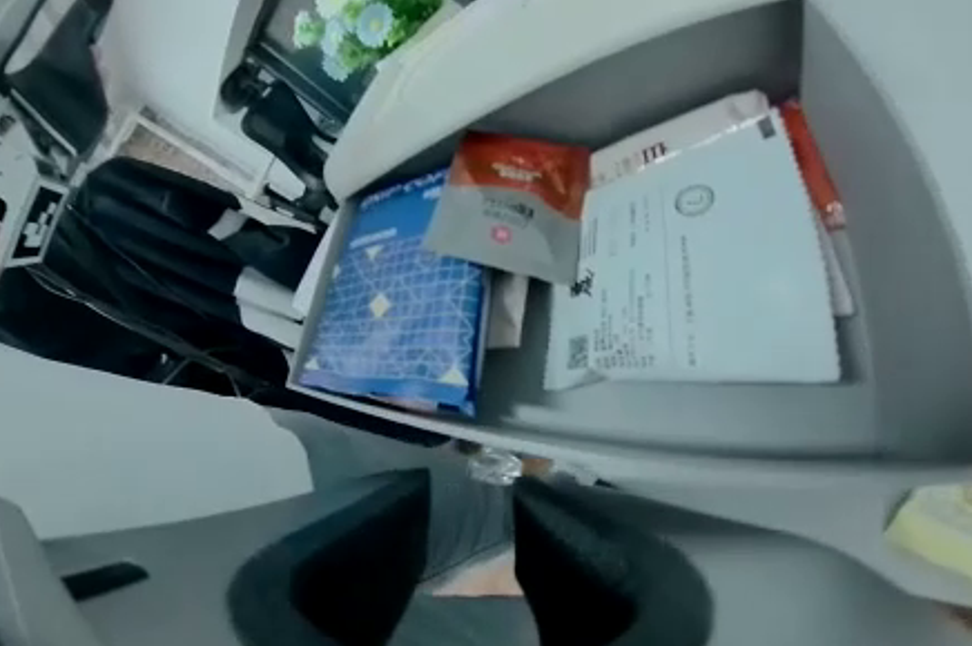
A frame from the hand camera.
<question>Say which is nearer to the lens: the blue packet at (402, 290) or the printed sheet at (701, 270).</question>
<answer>printed sheet</answer>
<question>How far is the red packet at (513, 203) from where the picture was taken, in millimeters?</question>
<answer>128</answer>
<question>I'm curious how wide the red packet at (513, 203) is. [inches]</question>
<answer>2.2</answer>
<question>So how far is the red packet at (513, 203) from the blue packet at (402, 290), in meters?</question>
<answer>0.061</answer>
